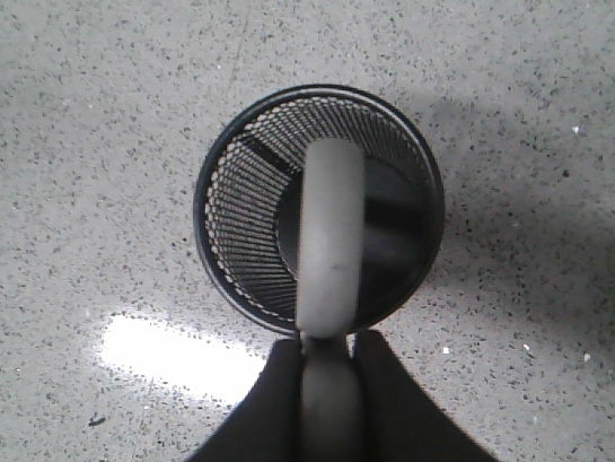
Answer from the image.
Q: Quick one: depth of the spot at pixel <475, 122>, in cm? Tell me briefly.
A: The depth of the spot at pixel <475, 122> is 27.9 cm.
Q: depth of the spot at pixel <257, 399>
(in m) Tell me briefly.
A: The range from the camera to the spot at pixel <257, 399> is 0.088 m.
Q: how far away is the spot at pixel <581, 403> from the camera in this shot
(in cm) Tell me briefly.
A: The camera sees the spot at pixel <581, 403> at a depth of 25.6 cm.
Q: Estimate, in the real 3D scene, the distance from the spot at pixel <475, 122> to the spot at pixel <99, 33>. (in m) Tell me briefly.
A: Straight-line distance, the spot at pixel <475, 122> to the spot at pixel <99, 33>: 0.220 m.
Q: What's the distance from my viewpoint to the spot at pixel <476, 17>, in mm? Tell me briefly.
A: Measured from the camera, the spot at pixel <476, 17> is 284 mm away.
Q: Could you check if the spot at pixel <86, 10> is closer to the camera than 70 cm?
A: Yes.
